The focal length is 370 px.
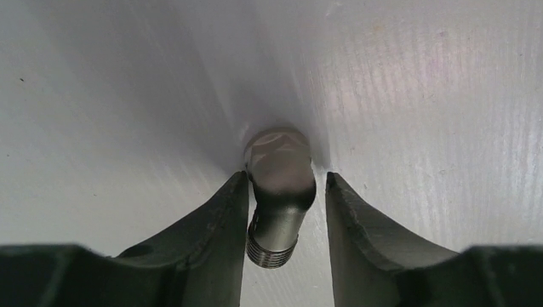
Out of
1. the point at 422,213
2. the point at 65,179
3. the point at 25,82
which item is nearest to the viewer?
the point at 25,82

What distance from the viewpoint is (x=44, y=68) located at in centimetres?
12.0

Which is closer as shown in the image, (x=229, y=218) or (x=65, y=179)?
(x=229, y=218)

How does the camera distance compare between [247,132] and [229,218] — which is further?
[247,132]

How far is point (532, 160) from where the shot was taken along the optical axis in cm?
16.0

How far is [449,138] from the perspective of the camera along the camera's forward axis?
0.488ft

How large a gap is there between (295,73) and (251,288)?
0.130 meters

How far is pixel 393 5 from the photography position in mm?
113

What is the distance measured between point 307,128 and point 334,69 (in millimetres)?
26

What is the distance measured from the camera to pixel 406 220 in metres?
0.179

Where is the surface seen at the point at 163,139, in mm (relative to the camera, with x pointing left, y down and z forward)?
(40, -6, 140)

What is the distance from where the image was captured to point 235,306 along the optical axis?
0.373ft

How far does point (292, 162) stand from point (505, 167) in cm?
10.5

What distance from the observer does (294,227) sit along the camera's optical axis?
13.6 cm

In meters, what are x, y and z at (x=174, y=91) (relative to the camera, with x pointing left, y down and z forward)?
(0.034, -0.022, 0.128)

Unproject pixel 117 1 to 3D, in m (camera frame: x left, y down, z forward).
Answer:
(0.046, -0.045, 0.108)

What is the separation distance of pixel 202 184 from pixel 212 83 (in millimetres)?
48

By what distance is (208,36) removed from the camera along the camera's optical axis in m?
0.116

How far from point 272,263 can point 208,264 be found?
7.2cm

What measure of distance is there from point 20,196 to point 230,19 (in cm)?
11.3

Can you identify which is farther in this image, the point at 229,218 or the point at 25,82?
the point at 25,82

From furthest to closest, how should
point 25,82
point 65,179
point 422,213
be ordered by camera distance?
point 422,213 → point 65,179 → point 25,82

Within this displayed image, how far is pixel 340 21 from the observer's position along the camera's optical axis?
11.6cm
